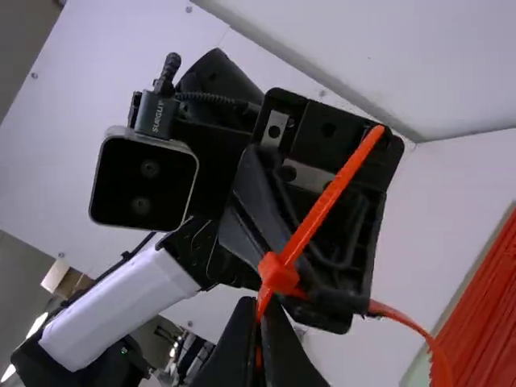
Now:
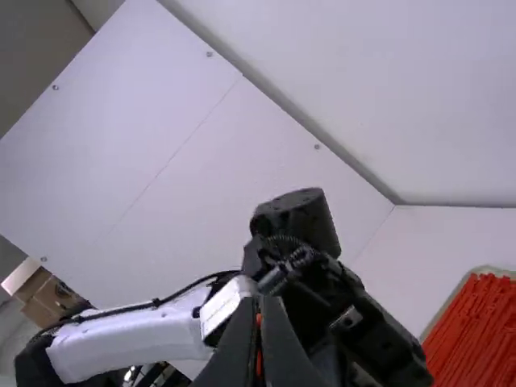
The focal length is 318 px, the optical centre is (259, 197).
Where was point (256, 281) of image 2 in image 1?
moved
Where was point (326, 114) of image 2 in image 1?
[328, 53]
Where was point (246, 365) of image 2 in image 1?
on the gripper
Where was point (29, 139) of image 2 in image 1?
[20, 134]
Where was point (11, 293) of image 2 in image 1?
[52, 290]
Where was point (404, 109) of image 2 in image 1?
[417, 24]
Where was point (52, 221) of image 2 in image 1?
[61, 215]
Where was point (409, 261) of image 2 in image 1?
[441, 201]
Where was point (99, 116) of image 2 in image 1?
[86, 98]
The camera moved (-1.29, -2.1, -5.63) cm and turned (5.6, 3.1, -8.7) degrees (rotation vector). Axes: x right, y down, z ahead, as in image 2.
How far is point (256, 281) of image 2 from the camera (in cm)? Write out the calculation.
Match in image 1: it moved, so can't triangulate
Depth by eye: about 19.1 cm
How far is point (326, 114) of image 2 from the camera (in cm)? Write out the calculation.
Match in image 1: (328, 53)
Lens distortion: small
Without the rotation = (328, 53) rotated by (-5.6, -3.1, 8.7) degrees = (326, 100)
Parallax in y = 100 - 114 = -14 px
Pixels from centre = 100 - 197 = -97 px
Depth = (focal length * move down - pixels from centre * move ahead) / parallax = (318 * (-2.1) - (-97) * (-5.63)) / (-14) = (-667.8 - 546.11) / (-14) = -1213.91 / (-14) = 86.7 cm
